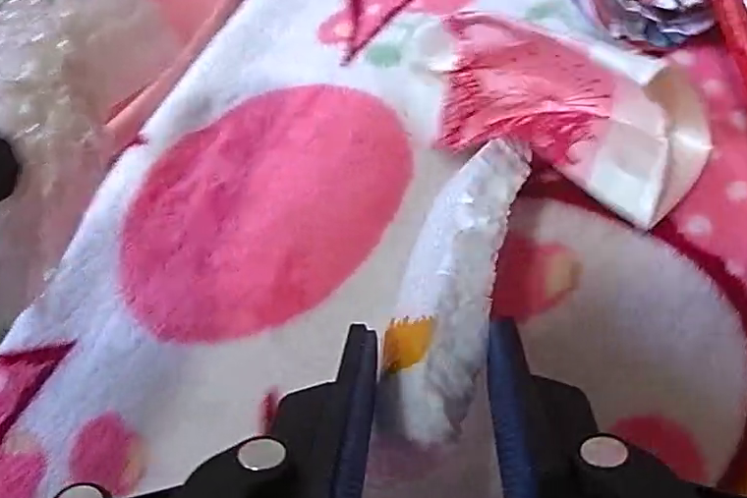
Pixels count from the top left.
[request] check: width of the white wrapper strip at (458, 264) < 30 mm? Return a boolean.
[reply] True
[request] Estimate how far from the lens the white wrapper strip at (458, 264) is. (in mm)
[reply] 130
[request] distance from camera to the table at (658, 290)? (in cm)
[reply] 14.6
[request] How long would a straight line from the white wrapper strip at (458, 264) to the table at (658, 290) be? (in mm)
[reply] 56
